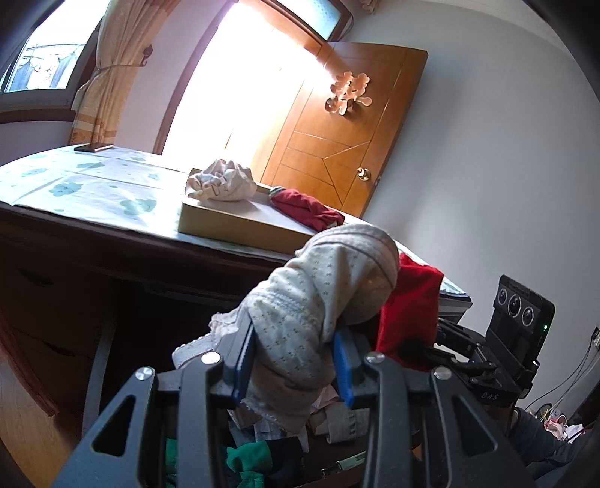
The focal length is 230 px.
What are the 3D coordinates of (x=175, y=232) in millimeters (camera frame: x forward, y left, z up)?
(175, 100, 21)

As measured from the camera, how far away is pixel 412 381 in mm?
66

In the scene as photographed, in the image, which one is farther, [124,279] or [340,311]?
[124,279]

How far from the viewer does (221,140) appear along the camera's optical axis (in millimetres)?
2147

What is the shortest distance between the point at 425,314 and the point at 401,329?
0.086ft

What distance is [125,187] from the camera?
0.716ft

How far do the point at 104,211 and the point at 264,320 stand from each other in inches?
6.97

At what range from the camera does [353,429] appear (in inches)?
7.87

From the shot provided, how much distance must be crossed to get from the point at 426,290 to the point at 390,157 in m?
0.98

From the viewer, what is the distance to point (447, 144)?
763 mm

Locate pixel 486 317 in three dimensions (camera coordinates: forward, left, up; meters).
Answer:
(0.700, -0.828, -0.258)

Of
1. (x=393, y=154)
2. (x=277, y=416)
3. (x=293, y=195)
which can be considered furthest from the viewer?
(x=393, y=154)

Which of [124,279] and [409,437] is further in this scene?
[124,279]

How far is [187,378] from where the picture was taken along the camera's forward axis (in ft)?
0.21

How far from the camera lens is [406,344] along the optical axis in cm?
17.0

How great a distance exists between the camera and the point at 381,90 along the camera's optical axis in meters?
0.85

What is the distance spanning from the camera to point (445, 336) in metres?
0.20

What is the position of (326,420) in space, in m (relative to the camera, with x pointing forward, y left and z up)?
(0.210, -0.037, -0.184)

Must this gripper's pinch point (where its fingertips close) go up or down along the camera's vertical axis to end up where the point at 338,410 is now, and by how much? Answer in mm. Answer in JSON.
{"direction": "down", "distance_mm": 140}

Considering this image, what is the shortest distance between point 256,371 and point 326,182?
1.11 m

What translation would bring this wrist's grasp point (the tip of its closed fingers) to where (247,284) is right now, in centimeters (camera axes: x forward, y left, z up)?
(6.9, 4.0, 1.1)

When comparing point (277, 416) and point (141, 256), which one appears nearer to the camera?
point (277, 416)

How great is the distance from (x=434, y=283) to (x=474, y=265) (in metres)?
0.85

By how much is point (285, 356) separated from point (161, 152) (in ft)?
3.84

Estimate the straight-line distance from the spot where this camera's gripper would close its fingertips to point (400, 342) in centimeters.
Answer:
10.9

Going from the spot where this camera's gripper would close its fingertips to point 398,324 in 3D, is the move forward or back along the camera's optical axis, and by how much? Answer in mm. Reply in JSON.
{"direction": "forward", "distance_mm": 47}

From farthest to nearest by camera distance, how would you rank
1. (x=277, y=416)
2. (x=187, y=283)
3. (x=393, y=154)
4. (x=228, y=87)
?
(x=228, y=87) → (x=393, y=154) → (x=187, y=283) → (x=277, y=416)
